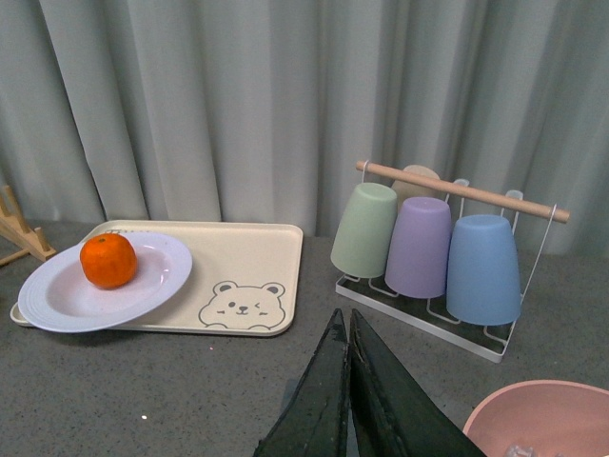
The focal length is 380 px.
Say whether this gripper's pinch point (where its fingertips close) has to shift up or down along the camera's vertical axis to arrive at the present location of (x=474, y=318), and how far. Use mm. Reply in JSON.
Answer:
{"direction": "down", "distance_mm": 70}

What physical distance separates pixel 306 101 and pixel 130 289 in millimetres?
385

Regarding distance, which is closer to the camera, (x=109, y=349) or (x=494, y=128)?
(x=109, y=349)

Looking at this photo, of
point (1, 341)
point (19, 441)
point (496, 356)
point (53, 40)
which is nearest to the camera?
point (19, 441)

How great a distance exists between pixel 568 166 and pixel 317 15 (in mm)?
461

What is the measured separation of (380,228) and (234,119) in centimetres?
30.9

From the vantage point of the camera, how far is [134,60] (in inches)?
22.45

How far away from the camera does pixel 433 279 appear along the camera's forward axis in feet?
1.432

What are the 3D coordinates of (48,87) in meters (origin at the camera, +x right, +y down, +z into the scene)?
(-0.404, -0.229, 0.590)

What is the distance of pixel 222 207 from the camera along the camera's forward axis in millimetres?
706

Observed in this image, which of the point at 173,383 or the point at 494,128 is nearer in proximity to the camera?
the point at 173,383

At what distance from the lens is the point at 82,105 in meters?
0.584

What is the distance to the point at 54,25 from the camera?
526mm

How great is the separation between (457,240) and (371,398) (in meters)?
0.370

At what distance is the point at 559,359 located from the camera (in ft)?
1.451

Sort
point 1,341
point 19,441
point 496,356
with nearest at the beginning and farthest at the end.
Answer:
1. point 19,441
2. point 496,356
3. point 1,341

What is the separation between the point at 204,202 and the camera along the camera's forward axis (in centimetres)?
68.3

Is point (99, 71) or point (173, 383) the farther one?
point (99, 71)

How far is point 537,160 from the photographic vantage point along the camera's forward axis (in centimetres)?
63.3

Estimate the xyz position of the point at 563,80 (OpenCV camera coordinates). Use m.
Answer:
(0.390, -0.230, 0.565)

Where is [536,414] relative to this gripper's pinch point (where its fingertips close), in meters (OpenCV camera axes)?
(0.174, 0.121, 0.195)

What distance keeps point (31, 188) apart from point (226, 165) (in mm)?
392

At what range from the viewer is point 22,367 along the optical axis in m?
0.433

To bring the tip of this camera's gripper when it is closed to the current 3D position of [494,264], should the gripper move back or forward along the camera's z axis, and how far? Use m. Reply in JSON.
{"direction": "forward", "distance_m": 0.287}

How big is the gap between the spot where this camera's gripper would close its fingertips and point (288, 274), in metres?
0.483

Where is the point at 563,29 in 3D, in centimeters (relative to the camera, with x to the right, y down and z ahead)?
(36.0, -28.3, 52.3)

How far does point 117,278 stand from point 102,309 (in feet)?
0.153
